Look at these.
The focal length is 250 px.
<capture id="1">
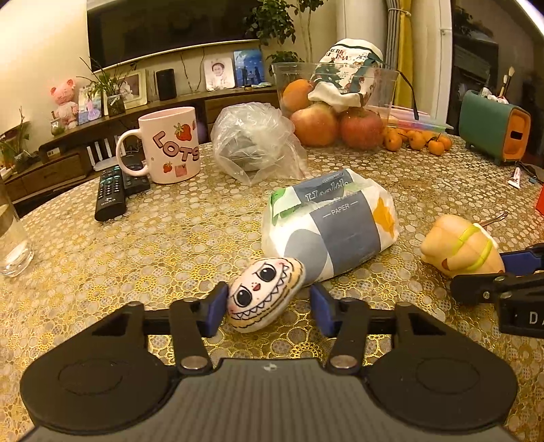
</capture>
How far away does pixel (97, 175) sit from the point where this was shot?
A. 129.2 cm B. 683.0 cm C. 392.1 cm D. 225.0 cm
A
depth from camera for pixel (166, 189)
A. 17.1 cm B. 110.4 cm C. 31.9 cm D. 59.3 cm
C
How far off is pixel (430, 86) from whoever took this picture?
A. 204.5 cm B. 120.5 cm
B
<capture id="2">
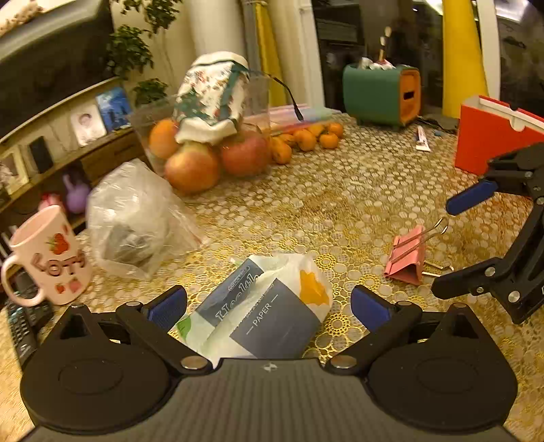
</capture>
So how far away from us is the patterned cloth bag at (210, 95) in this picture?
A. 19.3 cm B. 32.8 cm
B
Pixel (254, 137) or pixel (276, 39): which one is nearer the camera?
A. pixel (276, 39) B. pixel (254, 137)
B
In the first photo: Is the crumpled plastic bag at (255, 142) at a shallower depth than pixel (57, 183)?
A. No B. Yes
B
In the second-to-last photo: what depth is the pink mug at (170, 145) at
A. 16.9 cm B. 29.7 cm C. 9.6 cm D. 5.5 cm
B
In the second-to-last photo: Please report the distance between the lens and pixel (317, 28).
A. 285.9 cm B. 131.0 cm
B
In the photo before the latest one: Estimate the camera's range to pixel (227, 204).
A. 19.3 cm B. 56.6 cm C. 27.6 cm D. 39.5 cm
C
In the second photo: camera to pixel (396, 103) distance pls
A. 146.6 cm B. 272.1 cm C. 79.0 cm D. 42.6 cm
D
